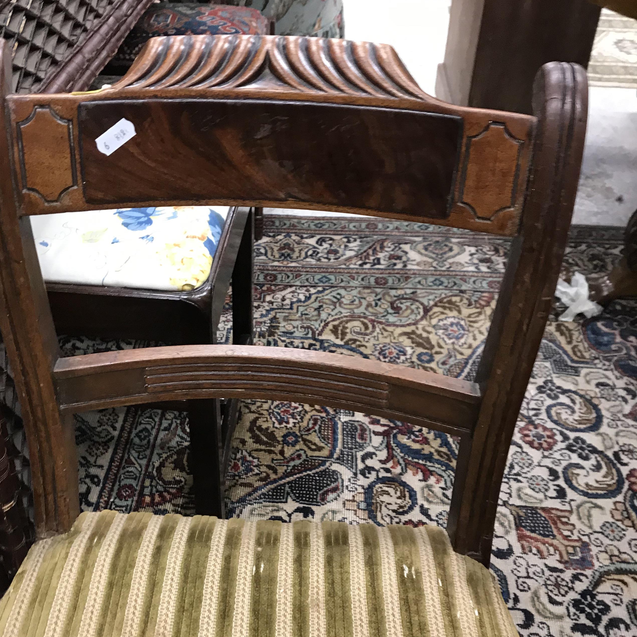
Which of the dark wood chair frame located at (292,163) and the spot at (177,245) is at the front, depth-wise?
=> The dark wood chair frame located at (292,163)
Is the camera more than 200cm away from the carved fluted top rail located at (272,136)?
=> Nope
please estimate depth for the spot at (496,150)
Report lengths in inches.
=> 30.1in
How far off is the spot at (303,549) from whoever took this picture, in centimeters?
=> 91.1cm
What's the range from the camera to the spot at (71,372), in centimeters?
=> 88.0cm
